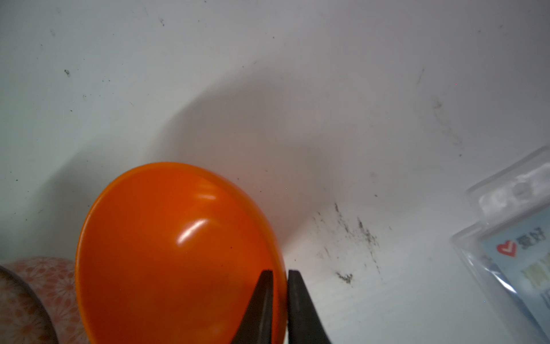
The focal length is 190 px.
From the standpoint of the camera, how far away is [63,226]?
175 mm

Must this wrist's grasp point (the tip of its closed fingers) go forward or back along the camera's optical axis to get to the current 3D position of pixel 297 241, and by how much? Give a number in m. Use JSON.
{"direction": "forward", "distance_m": 0.036}

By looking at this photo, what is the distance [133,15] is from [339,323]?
0.262m

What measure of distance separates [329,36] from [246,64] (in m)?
0.057

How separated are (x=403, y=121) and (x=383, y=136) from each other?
0.013 metres

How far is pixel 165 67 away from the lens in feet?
0.487

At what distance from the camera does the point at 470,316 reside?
0.110 metres

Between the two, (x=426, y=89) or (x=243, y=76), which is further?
(x=243, y=76)

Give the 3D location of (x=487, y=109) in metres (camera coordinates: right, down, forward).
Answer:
(0.116, -0.032, 0.105)

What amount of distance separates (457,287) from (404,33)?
14.1cm

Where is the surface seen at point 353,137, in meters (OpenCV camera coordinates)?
(0.049, -0.020, 0.121)

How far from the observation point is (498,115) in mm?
104

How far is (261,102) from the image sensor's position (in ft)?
0.436

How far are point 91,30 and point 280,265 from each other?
0.232m

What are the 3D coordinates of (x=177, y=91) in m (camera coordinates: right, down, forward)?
(-0.075, -0.057, 0.147)

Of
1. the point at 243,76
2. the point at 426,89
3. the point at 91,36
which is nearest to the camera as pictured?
the point at 426,89

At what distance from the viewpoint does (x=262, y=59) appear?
0.132 meters

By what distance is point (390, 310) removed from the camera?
4.69 inches

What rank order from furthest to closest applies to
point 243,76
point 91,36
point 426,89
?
1. point 91,36
2. point 243,76
3. point 426,89

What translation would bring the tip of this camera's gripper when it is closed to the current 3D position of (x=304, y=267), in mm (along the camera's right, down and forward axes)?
(18, 10, 35)

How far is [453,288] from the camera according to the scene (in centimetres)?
11.1

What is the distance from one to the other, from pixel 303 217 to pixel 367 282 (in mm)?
54

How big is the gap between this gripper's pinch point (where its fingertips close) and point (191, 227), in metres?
0.068

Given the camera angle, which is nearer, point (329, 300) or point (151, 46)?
point (329, 300)

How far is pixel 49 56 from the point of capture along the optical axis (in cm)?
17.4

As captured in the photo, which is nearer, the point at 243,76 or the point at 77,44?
the point at 243,76

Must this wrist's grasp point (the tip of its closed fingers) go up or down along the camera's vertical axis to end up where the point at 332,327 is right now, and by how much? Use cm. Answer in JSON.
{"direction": "down", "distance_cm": 4.6}
